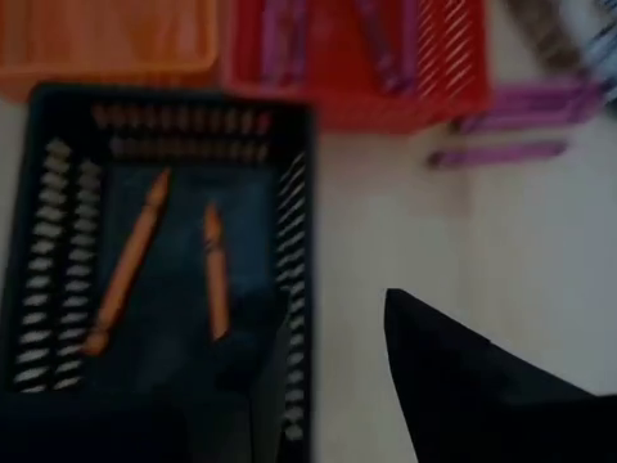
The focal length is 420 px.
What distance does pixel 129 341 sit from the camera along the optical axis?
0.192 meters

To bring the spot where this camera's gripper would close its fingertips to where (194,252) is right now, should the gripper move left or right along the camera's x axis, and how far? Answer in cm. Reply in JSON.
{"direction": "left", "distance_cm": 6.4}

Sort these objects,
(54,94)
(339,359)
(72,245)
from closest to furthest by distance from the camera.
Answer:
(54,94) < (72,245) < (339,359)

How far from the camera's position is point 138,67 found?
16.2 centimetres

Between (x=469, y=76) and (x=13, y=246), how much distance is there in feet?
0.646

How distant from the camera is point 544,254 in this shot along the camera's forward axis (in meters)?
0.225

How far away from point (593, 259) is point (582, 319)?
0.034 meters

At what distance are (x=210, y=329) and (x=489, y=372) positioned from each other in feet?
0.508

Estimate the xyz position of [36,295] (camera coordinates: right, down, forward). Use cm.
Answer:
(-10.4, 2.4, 15.6)

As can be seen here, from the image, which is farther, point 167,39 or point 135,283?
point 167,39

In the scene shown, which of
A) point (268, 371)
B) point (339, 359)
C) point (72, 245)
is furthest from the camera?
point (339, 359)

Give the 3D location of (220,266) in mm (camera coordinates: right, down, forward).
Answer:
(-42, 17, 197)

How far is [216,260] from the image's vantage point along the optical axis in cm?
19.7

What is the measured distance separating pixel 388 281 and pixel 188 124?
122mm

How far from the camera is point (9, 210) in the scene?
7.79 inches

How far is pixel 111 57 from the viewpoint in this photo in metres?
0.218

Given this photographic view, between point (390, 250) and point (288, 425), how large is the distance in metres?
0.101

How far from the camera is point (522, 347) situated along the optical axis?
0.702 feet

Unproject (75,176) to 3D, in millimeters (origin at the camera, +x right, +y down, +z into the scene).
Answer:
(-102, -24, 179)

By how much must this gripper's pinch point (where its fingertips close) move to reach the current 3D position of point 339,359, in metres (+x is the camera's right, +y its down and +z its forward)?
(0.006, 0.043, 0.093)

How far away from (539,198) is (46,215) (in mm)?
241

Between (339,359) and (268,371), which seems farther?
(339,359)

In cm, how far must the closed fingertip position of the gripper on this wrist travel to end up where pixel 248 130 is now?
10.6

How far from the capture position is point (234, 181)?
21.3 centimetres

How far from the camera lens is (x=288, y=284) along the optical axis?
0.180 m

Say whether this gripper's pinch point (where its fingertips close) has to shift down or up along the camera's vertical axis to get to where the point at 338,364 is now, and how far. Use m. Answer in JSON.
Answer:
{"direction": "down", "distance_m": 0.045}

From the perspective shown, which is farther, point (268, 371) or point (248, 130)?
point (248, 130)
